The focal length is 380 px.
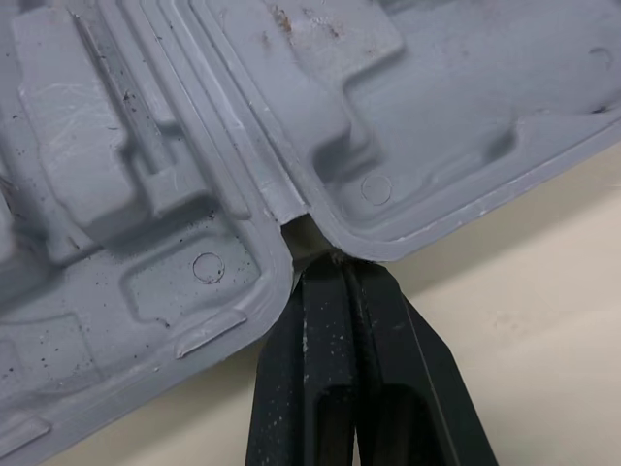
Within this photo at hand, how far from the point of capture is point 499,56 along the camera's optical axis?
4.17 inches

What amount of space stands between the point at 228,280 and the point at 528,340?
80 mm

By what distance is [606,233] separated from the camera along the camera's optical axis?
0.349ft

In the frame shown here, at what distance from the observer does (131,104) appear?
0.317 ft

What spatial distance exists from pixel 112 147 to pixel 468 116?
90 millimetres

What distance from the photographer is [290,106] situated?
0.090 m

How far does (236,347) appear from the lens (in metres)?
0.078

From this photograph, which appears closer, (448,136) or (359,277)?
(359,277)

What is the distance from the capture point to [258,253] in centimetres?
7.9

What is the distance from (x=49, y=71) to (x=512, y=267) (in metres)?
0.130

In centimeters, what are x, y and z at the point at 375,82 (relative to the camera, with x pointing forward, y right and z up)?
(10.3, 1.7, 4.2)

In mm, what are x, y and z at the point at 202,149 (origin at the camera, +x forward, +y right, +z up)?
(86, -25, 19)

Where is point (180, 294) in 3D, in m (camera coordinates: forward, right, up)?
(0.095, -0.033, -0.015)

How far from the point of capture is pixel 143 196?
0.089 meters

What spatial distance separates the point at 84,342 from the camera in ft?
0.298

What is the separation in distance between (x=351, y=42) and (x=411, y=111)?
0.97 inches

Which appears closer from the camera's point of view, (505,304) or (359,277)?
(359,277)

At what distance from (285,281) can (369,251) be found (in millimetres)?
18

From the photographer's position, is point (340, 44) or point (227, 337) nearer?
point (227, 337)

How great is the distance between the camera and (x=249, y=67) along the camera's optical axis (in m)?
0.092

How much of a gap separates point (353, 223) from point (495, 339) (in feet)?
0.166
